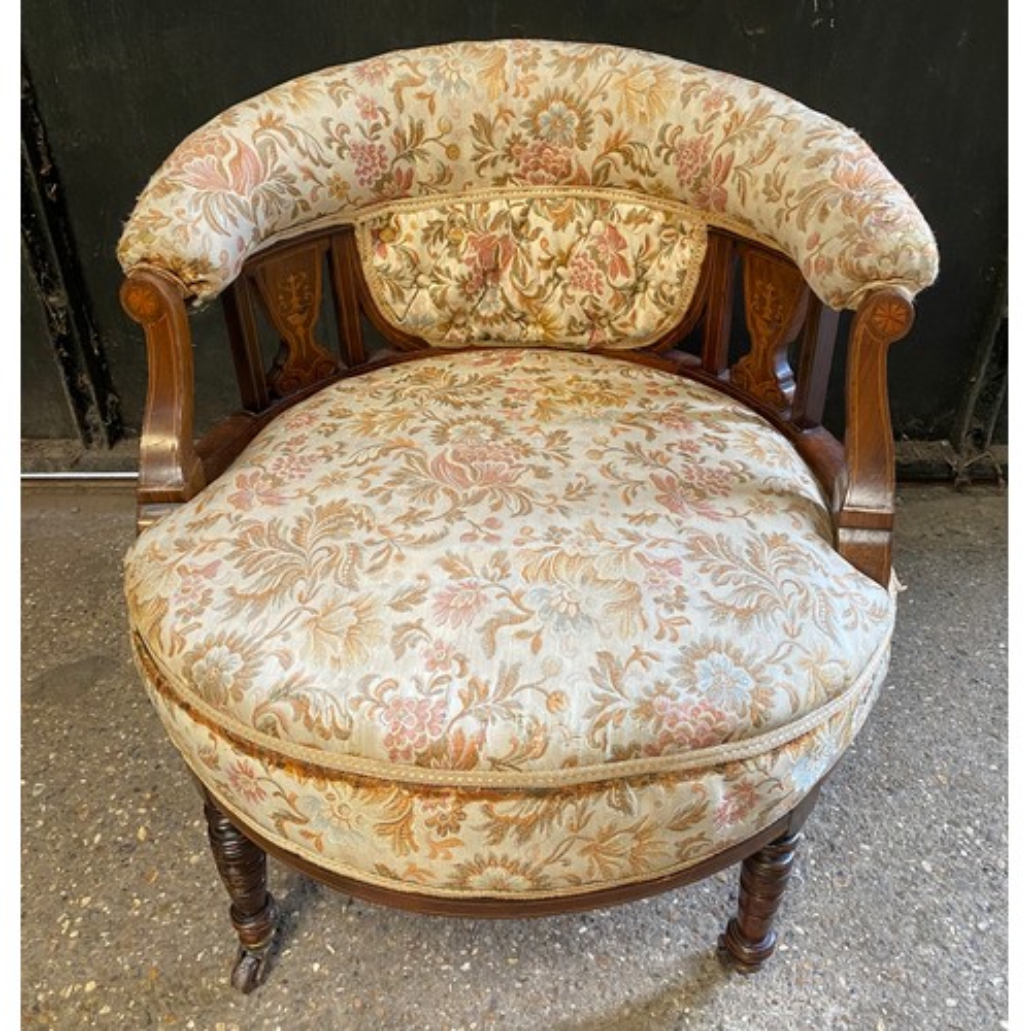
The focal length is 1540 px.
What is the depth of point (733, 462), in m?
1.186
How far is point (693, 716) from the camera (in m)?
0.998
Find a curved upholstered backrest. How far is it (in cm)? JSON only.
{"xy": [528, 151], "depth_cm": 133.4}
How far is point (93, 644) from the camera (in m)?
1.632
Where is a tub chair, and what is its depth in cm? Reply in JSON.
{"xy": [514, 477], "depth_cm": 116.1}
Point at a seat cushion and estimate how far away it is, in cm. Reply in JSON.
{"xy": [510, 627], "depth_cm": 102.7}
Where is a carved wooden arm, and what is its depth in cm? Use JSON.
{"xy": [871, 436], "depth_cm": 109.3}
